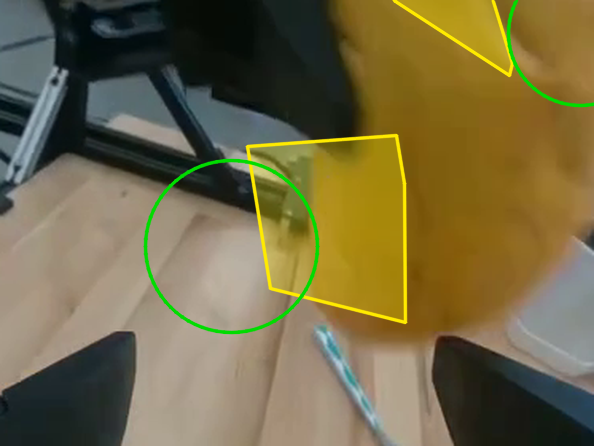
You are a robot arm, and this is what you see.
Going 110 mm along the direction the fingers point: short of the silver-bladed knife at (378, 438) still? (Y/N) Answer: Y
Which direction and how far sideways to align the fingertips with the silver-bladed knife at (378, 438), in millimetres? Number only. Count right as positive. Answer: 97
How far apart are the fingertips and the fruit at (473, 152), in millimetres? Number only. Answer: 52
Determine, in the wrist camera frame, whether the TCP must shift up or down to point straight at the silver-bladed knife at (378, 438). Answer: down
